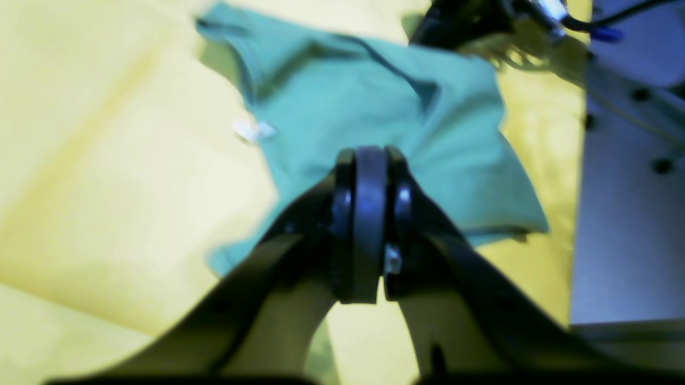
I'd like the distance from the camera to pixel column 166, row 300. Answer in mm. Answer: The range from the camera to pixel column 166, row 300 is 228 mm.
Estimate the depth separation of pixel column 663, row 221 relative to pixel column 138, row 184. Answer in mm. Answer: The front-to-back separation from pixel column 138, row 184 back to pixel column 663, row 221 is 1400 mm.
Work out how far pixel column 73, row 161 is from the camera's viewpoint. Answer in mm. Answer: The camera is separated from pixel column 73, row 161 by 246 mm.
